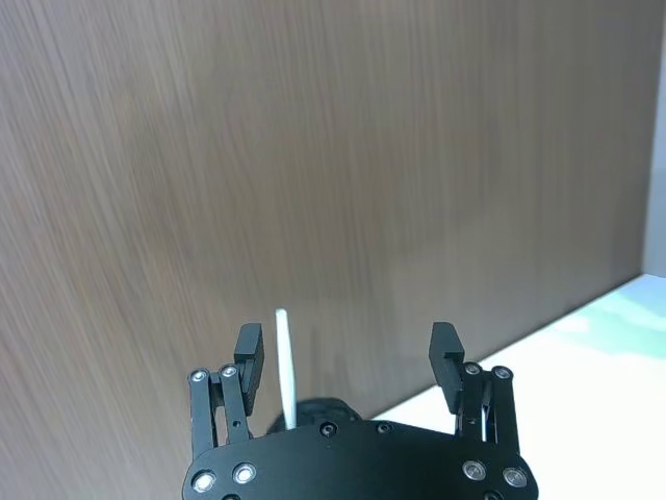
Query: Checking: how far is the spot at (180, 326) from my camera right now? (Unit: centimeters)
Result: 34.1 cm
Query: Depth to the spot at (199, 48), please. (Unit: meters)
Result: 0.301 m
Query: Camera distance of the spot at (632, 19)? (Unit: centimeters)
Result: 50.5 cm
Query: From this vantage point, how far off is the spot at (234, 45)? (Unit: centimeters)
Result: 31.1 cm
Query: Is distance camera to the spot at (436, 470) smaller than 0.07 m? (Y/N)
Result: N
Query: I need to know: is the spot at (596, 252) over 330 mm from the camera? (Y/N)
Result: Y
